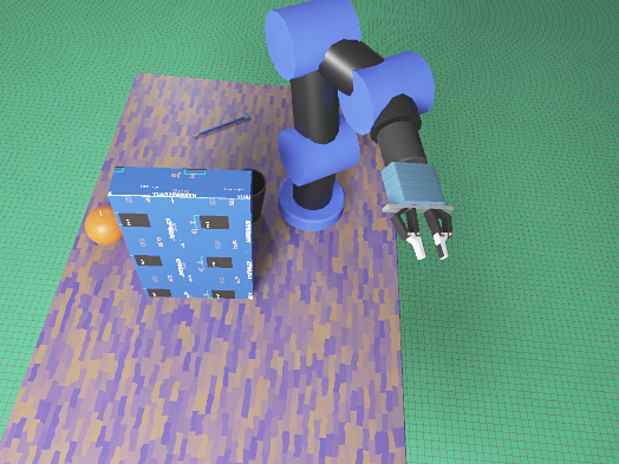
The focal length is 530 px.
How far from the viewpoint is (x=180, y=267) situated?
85.4 centimetres

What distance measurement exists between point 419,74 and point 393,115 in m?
0.081

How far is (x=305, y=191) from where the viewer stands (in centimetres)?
98.7

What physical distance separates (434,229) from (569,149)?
1.878m

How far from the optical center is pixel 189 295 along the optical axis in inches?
36.88

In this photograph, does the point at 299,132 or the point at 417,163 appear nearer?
the point at 417,163

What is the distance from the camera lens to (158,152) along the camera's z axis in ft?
3.695

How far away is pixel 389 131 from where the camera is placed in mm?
770

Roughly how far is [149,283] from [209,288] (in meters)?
0.102

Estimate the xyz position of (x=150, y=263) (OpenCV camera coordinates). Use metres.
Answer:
(-0.254, 0.051, 0.843)

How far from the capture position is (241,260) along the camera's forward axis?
838mm

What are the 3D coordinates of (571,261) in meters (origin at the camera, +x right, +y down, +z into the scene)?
(0.970, 0.109, 1.998)

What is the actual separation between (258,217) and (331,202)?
0.483 feet

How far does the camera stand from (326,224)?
103.3cm

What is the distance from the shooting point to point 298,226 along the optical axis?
1.033m

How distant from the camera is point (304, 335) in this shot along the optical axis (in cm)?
92.1

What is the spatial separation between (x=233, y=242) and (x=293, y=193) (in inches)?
10.39

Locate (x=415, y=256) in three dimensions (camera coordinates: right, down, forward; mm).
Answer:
(387, 91, 1956)

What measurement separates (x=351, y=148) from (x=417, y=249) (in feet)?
0.875
